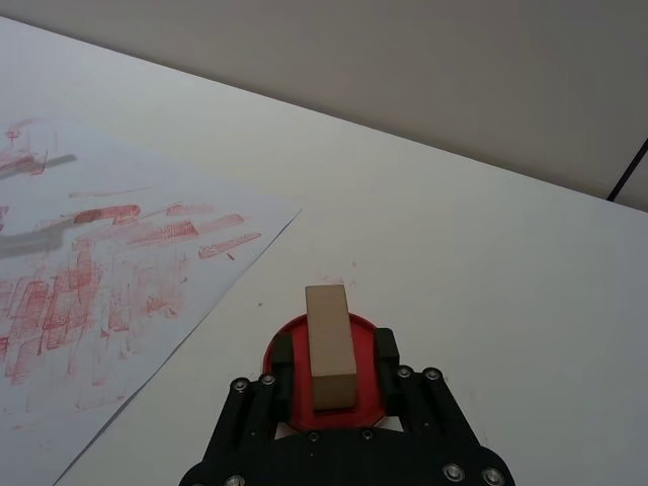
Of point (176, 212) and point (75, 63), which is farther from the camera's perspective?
point (75, 63)

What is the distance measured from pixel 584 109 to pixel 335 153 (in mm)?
202

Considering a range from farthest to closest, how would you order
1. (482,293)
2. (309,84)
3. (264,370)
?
1. (309,84)
2. (482,293)
3. (264,370)

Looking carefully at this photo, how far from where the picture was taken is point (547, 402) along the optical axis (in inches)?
7.41

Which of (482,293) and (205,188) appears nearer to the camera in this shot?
(482,293)

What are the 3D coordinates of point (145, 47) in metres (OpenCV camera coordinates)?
(-0.217, -0.235, 0.472)

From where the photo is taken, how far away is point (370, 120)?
1.304 ft

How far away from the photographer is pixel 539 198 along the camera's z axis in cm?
30.1

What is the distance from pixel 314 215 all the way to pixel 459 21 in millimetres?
201

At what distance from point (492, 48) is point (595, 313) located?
0.219m

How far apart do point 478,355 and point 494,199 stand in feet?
0.457

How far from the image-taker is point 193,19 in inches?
16.68

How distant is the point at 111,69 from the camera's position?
0.438 meters

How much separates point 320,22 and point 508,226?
25.1 centimetres

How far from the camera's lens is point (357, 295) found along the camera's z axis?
0.756ft

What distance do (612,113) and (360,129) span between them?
200 mm

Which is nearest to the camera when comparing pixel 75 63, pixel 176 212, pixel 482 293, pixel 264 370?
pixel 264 370

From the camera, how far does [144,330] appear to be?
206mm

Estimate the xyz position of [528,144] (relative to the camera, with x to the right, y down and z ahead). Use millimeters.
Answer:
(177, -87, 346)

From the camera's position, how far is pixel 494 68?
326 millimetres

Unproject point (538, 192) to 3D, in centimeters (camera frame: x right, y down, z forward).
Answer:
(16.5, -3.9, 30.7)

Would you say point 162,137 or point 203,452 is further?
point 162,137

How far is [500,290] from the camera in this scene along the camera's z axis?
0.783ft
